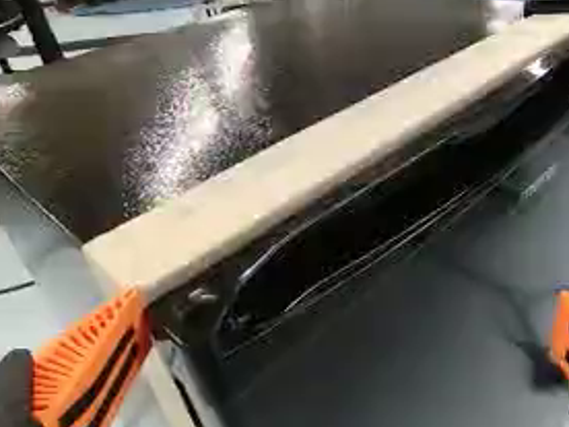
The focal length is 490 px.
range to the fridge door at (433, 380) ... 12.1 inches.
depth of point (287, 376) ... 8.2 inches.
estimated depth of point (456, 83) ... 12.0 inches.
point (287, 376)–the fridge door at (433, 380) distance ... 5.5 inches.
